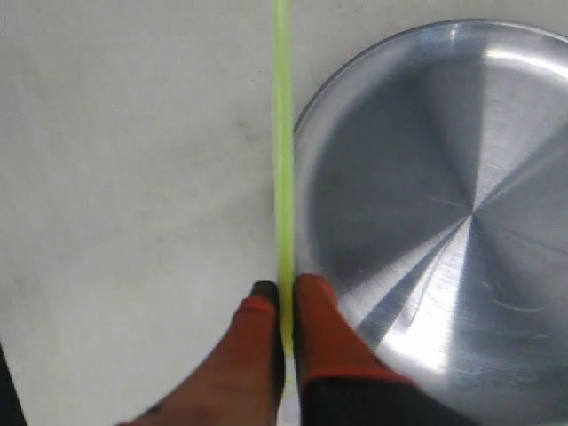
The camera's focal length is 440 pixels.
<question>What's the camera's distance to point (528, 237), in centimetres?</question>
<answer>28 cm</answer>
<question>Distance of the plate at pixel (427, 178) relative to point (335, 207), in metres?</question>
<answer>0.06 m</answer>
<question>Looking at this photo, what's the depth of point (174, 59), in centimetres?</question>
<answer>33 cm</answer>
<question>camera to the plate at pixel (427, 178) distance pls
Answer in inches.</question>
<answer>11 in</answer>
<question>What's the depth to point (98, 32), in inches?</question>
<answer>13 in</answer>
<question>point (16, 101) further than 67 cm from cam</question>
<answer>Nope</answer>
